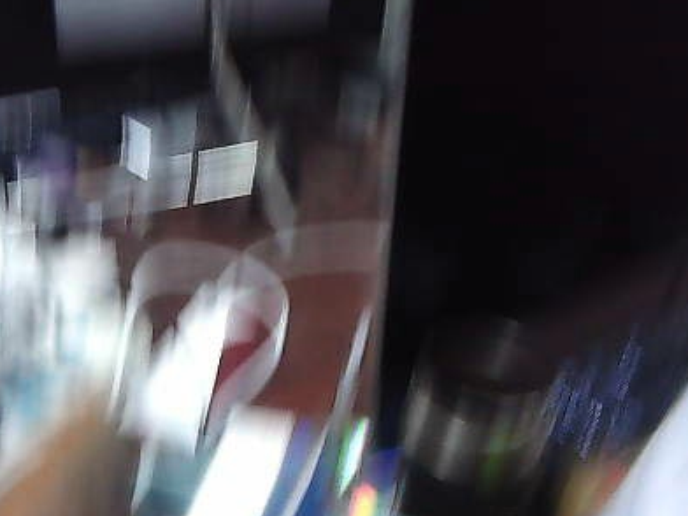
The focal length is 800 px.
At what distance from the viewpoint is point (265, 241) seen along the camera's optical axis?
2.988ft

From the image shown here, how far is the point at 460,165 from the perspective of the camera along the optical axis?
0.446 meters

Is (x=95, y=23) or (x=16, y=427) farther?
(x=95, y=23)

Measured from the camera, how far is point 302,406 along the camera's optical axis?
678 mm

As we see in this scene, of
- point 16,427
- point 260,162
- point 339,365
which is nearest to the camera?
point 16,427

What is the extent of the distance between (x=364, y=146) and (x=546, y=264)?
0.697 metres

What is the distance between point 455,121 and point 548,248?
142 millimetres

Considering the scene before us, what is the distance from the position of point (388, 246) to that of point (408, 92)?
85mm

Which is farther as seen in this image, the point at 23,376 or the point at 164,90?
the point at 164,90

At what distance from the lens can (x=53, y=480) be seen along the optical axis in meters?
0.238

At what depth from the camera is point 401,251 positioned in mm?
443

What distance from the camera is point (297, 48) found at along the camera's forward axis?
1.037 meters

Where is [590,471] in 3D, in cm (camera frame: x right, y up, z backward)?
(15.3, -13.3, -51.9)

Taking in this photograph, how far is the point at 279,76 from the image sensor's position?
103.2cm

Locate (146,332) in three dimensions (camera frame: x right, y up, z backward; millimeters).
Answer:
(-178, -67, -709)

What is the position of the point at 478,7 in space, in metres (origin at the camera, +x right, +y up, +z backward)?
(0.067, 0.126, -0.406)

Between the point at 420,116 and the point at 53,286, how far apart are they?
0.444m

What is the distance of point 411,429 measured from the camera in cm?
47.6

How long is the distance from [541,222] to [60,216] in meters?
0.527

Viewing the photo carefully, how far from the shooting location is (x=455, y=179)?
0.448m

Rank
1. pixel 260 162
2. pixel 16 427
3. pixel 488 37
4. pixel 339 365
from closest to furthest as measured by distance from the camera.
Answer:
pixel 488 37 → pixel 16 427 → pixel 339 365 → pixel 260 162

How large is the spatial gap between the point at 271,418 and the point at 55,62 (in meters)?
0.449

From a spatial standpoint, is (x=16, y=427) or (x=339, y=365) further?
(x=339, y=365)
